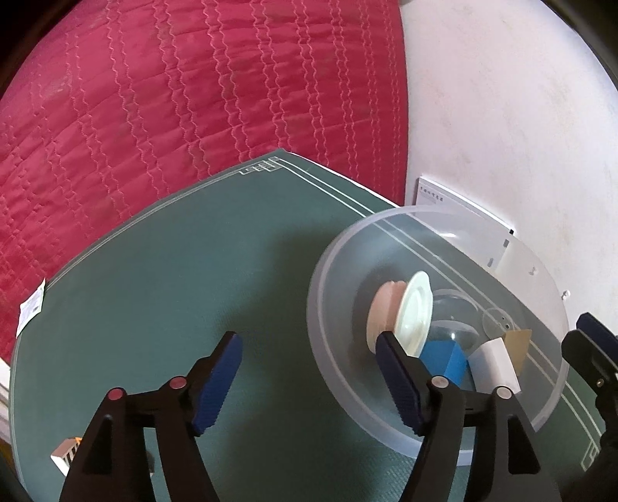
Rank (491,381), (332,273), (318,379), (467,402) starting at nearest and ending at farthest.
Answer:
(467,402) → (491,381) → (318,379) → (332,273)

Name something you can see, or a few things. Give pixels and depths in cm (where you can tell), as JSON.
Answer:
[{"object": "blue block", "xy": [444, 359], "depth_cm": 13.2}, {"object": "white lid", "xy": [410, 313], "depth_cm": 12.6}, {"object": "clear plastic bowl", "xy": [340, 348]}, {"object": "white block", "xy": [496, 365], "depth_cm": 10.8}, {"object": "red quilt", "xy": [193, 97], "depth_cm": 33.6}, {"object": "white label", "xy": [31, 309]}]

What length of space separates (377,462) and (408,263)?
171mm

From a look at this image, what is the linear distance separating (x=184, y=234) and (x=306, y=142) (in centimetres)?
39.3

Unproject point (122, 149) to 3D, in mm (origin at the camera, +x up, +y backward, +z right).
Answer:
(241, -313, -372)

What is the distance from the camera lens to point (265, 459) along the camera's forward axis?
0.116 m

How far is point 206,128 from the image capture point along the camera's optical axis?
1.291 feet

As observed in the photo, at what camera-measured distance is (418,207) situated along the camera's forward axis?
0.221m

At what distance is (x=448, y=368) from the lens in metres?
0.125

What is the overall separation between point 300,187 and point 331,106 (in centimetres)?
34.3

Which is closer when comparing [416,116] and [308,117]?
[308,117]

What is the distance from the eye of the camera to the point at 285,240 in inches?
10.11

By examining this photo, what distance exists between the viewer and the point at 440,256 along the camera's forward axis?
0.705 ft

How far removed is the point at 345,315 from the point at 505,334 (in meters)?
0.124

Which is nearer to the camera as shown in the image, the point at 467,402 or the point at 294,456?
the point at 467,402

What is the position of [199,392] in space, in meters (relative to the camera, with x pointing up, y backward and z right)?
(-0.042, -0.069, -0.039)

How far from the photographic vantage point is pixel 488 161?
0.509 m

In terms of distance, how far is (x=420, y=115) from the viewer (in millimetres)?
620
